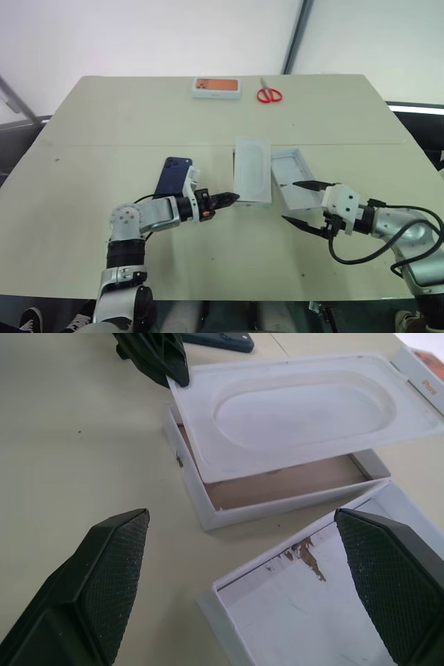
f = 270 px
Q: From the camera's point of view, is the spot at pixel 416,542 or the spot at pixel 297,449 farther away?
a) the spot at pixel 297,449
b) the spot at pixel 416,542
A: a
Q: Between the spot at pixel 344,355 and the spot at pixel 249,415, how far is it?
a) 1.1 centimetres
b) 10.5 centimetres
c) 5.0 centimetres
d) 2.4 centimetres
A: b
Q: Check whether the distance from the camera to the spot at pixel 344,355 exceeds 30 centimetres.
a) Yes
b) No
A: b
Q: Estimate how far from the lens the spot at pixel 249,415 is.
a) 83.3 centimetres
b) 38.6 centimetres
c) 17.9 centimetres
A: c
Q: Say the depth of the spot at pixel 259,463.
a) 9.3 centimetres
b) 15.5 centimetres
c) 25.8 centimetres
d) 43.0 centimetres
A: b
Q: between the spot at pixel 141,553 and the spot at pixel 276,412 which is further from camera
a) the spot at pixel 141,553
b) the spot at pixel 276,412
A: b
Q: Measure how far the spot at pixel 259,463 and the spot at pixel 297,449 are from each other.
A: 2.8 centimetres
